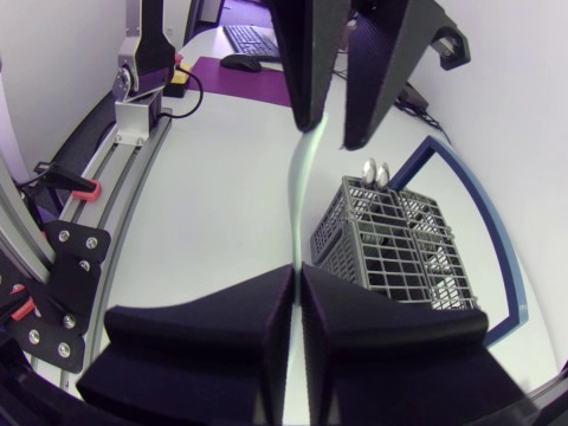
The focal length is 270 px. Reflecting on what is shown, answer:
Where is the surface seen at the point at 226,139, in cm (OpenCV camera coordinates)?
(-10.7, -13.6, 47.8)

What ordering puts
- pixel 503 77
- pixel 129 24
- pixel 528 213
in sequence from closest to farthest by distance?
pixel 129 24 → pixel 528 213 → pixel 503 77

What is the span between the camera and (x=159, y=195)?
356mm

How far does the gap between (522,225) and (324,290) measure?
0.80 meters

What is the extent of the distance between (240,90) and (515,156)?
0.81m

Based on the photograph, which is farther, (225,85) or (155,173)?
(225,85)

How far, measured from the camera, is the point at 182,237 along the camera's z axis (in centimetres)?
32.8

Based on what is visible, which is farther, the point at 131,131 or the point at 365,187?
the point at 131,131

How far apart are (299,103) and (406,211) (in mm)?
253

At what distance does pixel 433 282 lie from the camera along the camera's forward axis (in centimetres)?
23.2

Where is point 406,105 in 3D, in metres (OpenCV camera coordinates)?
(0.481, -0.421, 0.924)

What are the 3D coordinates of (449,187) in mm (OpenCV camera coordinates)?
(437, -64, 616)

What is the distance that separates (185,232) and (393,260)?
251 mm

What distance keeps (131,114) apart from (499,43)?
108.7 centimetres

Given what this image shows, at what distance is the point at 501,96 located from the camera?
0.60 metres

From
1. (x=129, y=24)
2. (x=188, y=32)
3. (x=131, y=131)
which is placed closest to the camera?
(x=129, y=24)

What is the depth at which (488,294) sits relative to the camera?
1.330 feet

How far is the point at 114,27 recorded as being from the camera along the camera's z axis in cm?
136.9

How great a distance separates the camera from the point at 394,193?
302mm

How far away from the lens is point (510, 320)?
12.4cm

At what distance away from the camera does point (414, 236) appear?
265 millimetres
